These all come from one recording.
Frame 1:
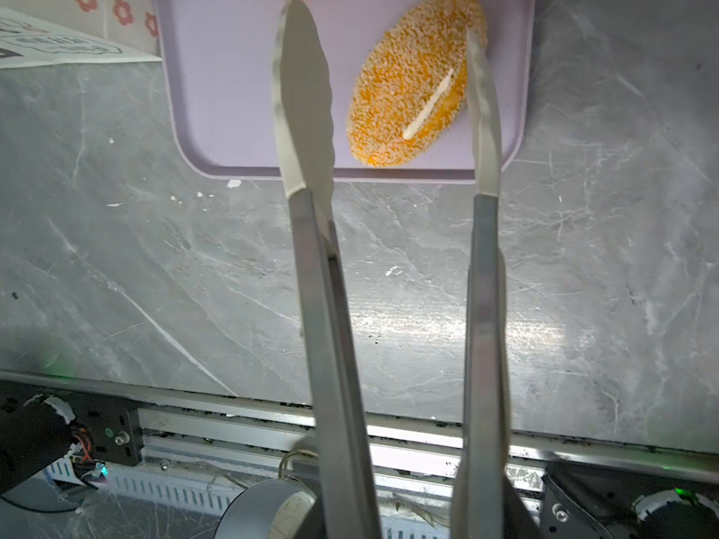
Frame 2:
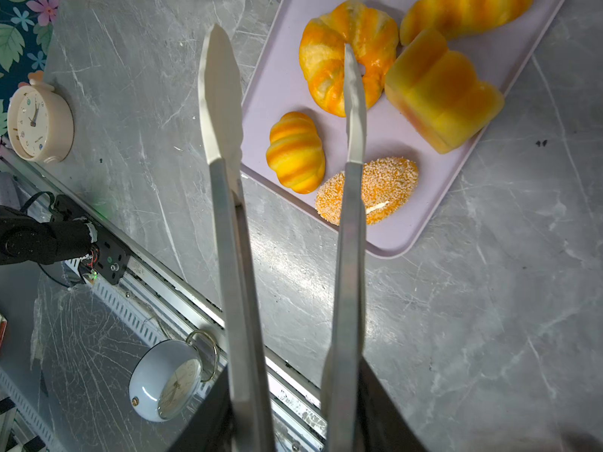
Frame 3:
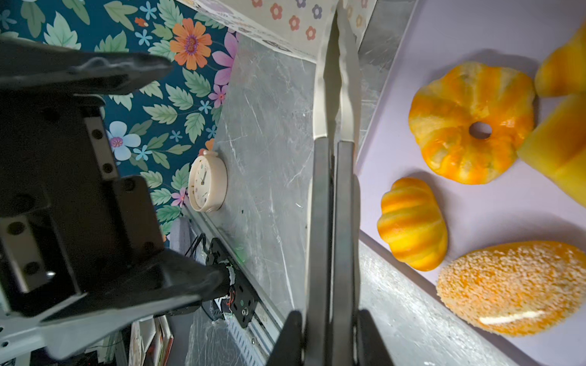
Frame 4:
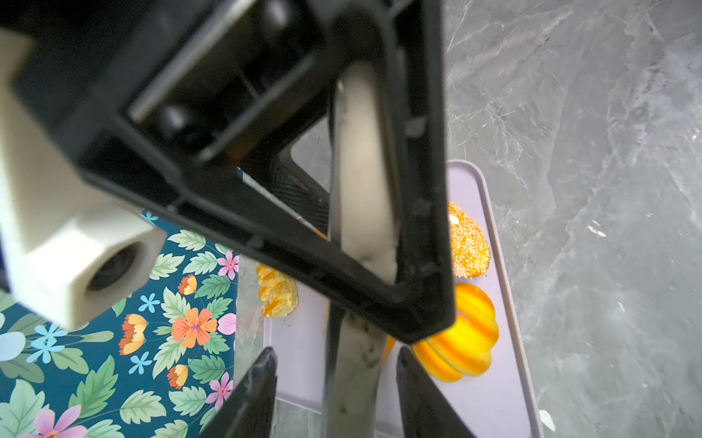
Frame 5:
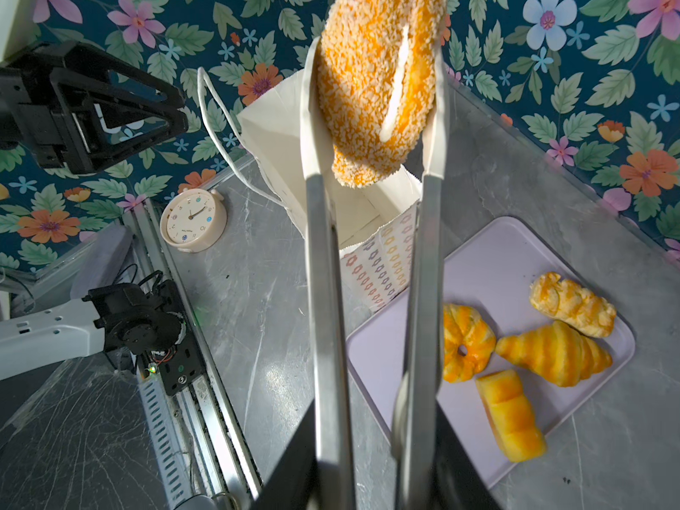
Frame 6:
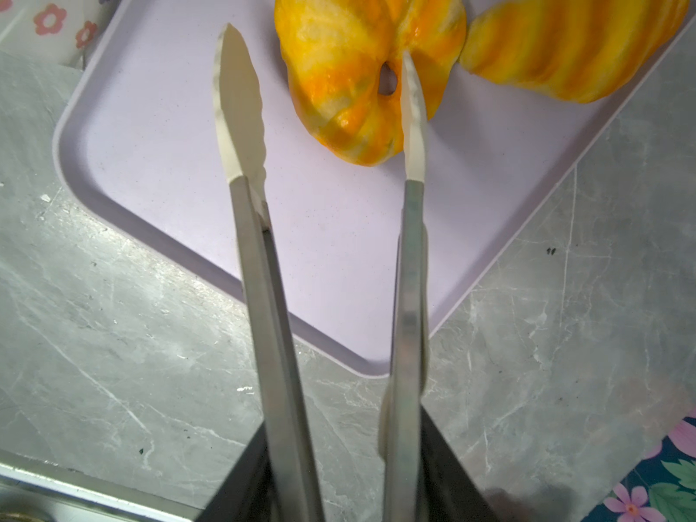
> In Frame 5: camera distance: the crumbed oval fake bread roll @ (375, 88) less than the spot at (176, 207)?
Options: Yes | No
Yes
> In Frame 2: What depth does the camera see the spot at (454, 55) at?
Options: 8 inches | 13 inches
8 inches
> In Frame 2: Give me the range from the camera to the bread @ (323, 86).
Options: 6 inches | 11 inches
11 inches
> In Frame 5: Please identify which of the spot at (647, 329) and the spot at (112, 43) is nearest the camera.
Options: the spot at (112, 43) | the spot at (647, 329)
the spot at (647, 329)
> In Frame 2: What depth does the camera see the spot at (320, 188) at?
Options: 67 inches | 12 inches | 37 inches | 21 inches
12 inches
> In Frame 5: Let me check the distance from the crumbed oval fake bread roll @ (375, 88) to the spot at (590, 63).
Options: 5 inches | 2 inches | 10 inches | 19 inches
19 inches
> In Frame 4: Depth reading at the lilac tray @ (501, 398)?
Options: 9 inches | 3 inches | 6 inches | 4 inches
9 inches
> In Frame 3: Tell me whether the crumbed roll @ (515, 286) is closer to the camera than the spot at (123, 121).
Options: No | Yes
Yes
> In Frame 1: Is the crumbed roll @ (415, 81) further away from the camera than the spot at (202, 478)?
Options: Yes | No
No
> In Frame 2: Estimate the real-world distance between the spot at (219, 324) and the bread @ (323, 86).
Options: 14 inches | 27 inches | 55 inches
14 inches
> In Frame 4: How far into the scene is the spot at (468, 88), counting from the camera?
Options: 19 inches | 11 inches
11 inches
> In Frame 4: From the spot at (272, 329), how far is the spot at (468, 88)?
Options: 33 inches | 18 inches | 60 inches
18 inches
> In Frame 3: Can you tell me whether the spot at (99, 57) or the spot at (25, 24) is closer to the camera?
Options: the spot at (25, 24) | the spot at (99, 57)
the spot at (99, 57)
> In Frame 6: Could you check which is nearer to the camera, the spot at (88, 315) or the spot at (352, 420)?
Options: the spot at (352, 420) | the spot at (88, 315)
the spot at (88, 315)
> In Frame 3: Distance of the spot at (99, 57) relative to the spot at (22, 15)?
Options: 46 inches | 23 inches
23 inches
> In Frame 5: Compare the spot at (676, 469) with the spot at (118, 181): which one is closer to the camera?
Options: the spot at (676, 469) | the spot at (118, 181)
the spot at (676, 469)
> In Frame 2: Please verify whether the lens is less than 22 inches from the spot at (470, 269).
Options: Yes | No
Yes
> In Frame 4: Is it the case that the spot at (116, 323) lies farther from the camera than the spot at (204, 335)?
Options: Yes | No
No
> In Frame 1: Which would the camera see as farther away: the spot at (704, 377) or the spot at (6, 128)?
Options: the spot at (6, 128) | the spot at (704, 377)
the spot at (6, 128)
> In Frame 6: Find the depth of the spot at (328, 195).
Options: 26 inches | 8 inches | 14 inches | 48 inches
8 inches
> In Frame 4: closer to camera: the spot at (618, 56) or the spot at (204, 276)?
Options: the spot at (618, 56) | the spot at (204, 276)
the spot at (618, 56)
